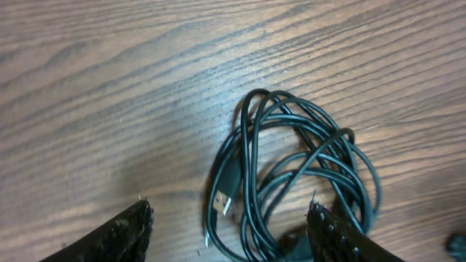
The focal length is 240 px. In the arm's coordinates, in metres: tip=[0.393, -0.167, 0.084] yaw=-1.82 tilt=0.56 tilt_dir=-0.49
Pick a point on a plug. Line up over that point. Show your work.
Plug: at (223, 198)
Where the gripper would land: (216, 187)
Offset right in the picture ~ 0.005 m
Offset up in the picture ~ -0.008 m
Picture right, in the arm's axes = (cos(yaw), sin(yaw)) = (cos(-1.82), sin(-1.82)) = (-0.247, -0.969)
Picture up, in the arm's axes = (-sin(yaw), cos(yaw)) = (0.969, -0.247)
Move = offset right * picture right + offset up * picture up = 0.005 * (-0.247, -0.969) + (-0.008) * (0.969, -0.247) = (-0.009, -0.003) m
Target = tip + move = (0.393, -0.167) + (-0.009, -0.003) = (0.384, -0.170) m
Length of the move = sqrt((-0.009)**2 + (-0.003)**2) = 0.009 m
Lined up to begin with (within 0.02 m)? 0.009 < 0.02, so yes
